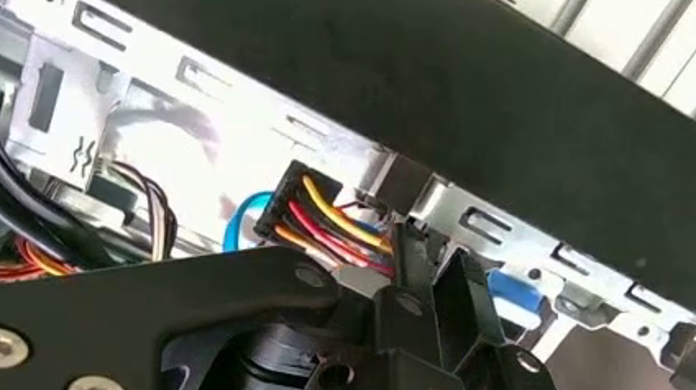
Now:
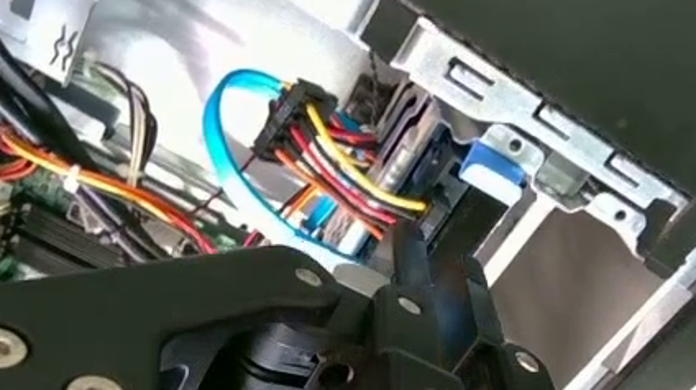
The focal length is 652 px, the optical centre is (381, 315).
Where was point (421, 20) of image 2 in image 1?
[435, 174]
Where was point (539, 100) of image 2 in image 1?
[557, 242]
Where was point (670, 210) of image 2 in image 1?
[694, 330]
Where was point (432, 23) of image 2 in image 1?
[447, 178]
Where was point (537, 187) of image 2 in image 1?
[558, 307]
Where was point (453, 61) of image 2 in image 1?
[470, 210]
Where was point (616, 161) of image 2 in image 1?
[637, 291]
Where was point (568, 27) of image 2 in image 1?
[583, 178]
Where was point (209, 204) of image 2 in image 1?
hidden
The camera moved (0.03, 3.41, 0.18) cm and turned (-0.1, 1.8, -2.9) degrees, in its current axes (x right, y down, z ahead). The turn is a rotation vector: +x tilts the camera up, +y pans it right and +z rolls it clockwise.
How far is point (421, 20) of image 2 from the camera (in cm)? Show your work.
Match in image 1: (435, 174)
Lens distortion: small
Corrected for the turn = (435, 174) rotated by (0.1, -1.8, 2.9) degrees = (422, 176)
Parallax in y = 176 - 20 = 156 px
Pixels from centre = 176 - 315 = -139 px
Depth = (focal length * move down - pixels from centre * move ahead) / parallax = (652 * 3.41 - (-139) * 0.18) / 156 = (2223.32 - (-25.02)) / 156 = 2248.34 / 156 = 14.4 cm
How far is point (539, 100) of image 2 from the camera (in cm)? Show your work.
Match in image 1: (557, 242)
Lens distortion: small
Corrected for the turn = (557, 242) rotated by (0.1, -1.8, 2.9) degrees = (539, 250)
Parallax in y = 250 - 100 = 150 px
Pixels from centre = 250 - 315 = -65 px
Depth = (focal length * move down - pixels from centre * move ahead) / parallax = (652 * 3.41 - (-65) * 0.18) / 150 = (2223.32 - (-11.7)) / 150 = 2235.02 / 150 = 14.9 cm
